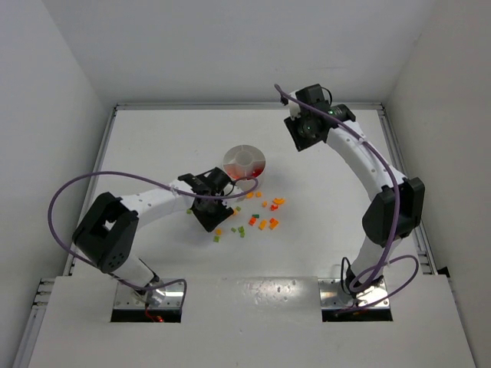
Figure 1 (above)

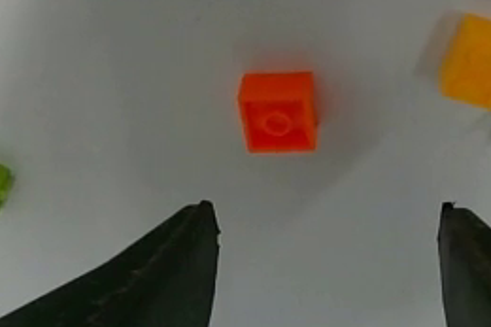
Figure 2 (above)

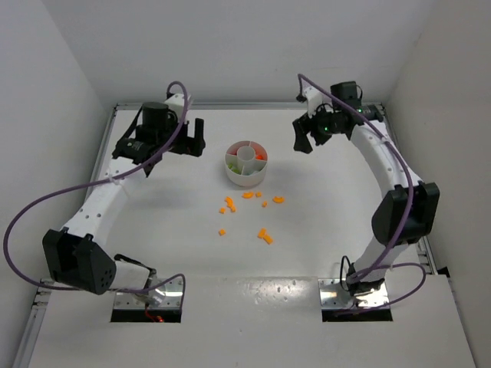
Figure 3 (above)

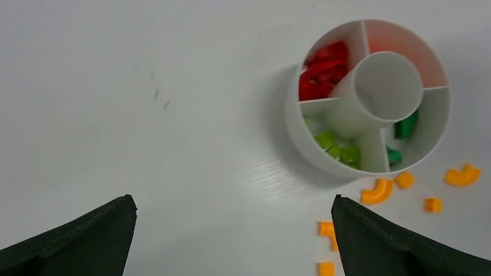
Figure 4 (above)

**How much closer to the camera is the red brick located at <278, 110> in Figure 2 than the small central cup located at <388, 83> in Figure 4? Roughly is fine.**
0.16 m.

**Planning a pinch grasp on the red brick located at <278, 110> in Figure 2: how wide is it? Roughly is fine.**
0.02 m.

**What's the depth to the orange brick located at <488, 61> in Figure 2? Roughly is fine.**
0.15 m.

